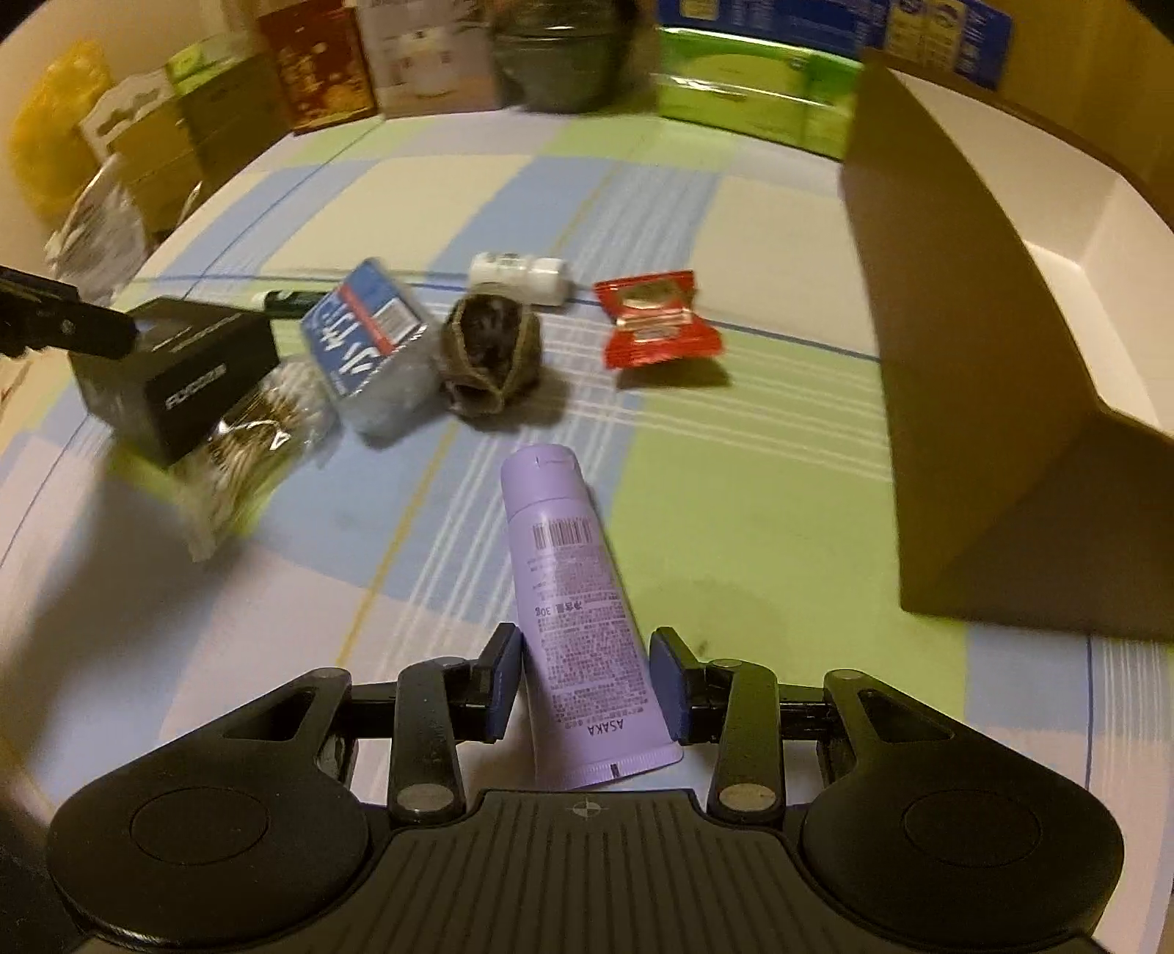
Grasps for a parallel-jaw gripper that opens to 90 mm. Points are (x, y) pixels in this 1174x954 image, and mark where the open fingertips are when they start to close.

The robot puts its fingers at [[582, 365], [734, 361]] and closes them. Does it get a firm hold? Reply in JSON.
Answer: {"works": true}

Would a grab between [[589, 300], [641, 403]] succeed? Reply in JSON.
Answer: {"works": false, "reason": "slips"}

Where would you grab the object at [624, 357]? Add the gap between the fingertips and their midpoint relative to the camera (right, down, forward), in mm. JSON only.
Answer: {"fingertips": [[610, 299], [701, 390]], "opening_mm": 73, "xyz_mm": [31, -77, 243]}

